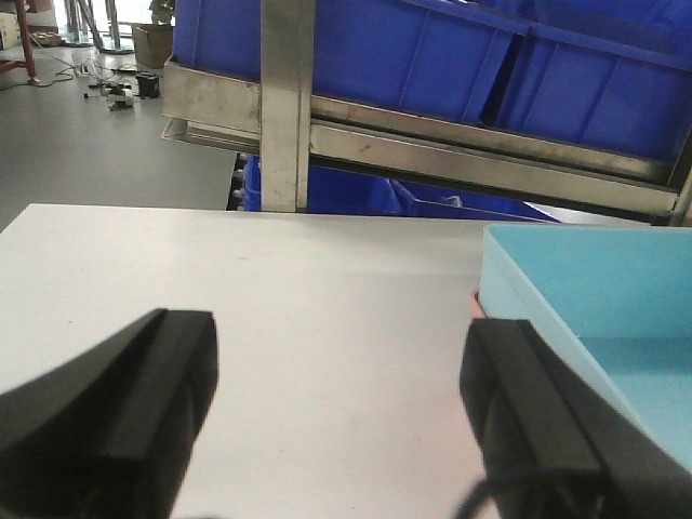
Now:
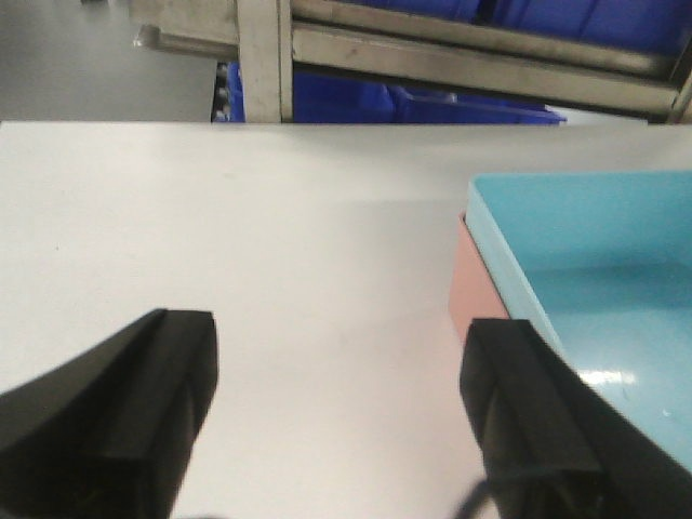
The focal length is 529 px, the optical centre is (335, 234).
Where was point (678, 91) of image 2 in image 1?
[677, 195]
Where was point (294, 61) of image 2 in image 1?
[311, 153]
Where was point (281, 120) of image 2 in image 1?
[296, 209]
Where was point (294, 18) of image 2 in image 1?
[313, 116]
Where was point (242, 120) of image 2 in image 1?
[258, 209]
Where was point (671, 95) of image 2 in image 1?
[671, 199]
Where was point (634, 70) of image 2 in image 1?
[633, 174]
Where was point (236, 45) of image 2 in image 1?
[257, 139]
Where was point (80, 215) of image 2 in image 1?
[95, 288]
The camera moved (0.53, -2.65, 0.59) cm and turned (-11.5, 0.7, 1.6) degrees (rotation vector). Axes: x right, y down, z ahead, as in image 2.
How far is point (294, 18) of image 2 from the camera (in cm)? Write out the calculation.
Same point in image 1: (313, 116)
Lens distortion: small
Corrected for the turn = (313, 116) rotated by (11.5, -0.7, -1.6) degrees = (300, -2)
Disparity in y = -2 - 18 = -20 px
Pixels from centre = -2 - 234 = -236 px
Depth = (focal length * move down - pixels from centre * move ahead) / disparity = (529 * (-2.65) - (-236) * 0.59) / (-20) = (-1401.85 - (-139.24)) / (-20) = -1262.61 / (-20) = 63.1 cm
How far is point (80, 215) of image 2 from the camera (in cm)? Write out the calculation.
Same point in image 1: (95, 288)
Lens distortion: small
Corrected for the turn = (95, 288) rotated by (11.5, -0.7, -1.6) degrees = (88, 188)
Disparity in y = 188 - 215 = -27 px
Pixels from centre = 188 - 234 = -46 px
Depth = (focal length * move down - pixels from centre * move ahead) / disparity = (529 * (-2.65) - (-46) * 0.59) / (-27) = (-1401.85 - (-27.14)) / (-27) = -1374.71 / (-27) = 50.9 cm
